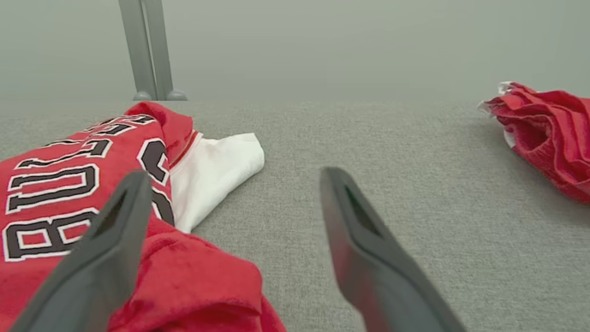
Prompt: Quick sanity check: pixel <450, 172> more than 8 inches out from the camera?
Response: yes

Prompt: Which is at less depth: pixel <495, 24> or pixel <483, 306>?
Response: pixel <483, 306>

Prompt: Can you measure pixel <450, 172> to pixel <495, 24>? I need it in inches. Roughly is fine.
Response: 20

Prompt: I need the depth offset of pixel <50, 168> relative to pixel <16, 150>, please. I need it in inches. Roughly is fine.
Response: -4

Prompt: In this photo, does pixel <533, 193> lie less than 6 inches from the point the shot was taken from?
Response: no

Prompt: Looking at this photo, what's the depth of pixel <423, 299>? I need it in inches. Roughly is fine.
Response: 3

